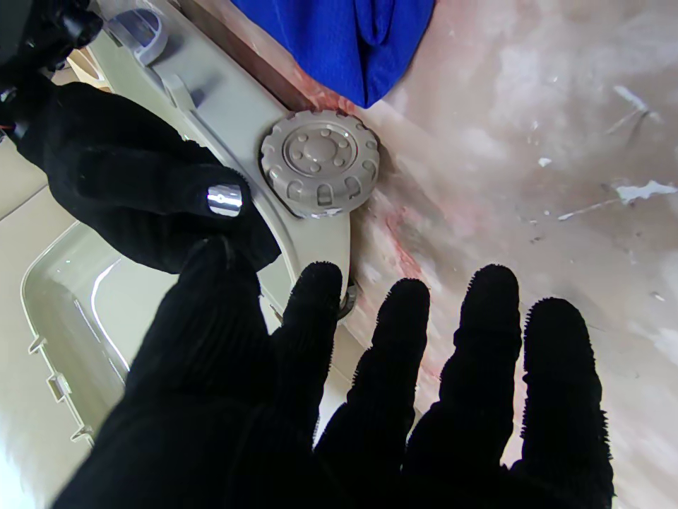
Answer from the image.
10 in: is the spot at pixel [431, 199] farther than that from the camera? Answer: no
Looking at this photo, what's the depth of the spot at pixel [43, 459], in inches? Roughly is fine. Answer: ~16 in
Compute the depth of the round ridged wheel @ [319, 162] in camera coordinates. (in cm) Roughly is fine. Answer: ~18 cm
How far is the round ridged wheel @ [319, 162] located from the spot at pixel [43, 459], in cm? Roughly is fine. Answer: ~47 cm
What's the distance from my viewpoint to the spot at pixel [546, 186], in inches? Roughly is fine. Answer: ~5 in
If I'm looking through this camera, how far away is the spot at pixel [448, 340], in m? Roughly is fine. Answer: ~0.27 m
